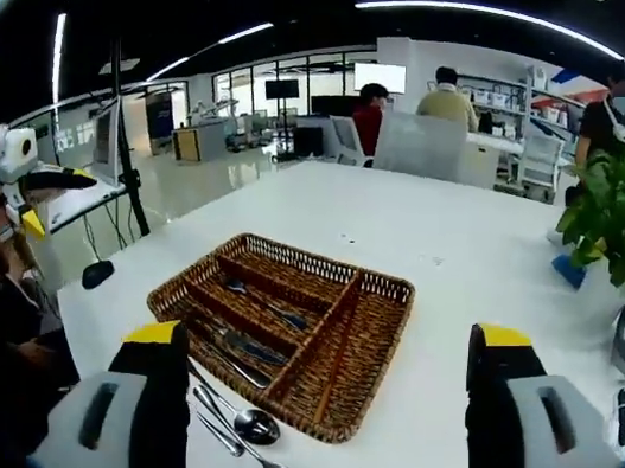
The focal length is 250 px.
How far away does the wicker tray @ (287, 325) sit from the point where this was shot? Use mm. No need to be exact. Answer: 357 mm
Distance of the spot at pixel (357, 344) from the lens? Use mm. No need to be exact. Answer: 325 mm
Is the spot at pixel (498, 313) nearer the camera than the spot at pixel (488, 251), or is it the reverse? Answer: The spot at pixel (498, 313)
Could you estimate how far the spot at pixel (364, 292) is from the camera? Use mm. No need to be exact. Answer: 411 mm
